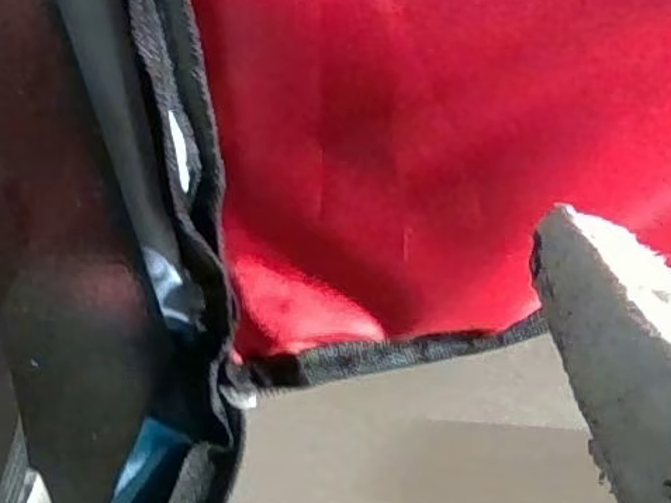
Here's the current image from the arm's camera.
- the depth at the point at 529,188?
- 23.3 centimetres
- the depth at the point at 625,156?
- 22.6 centimetres
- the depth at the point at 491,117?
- 21.6 centimetres
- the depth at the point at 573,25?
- 19.8 centimetres
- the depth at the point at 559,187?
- 23.2 centimetres
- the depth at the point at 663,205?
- 23.9 centimetres
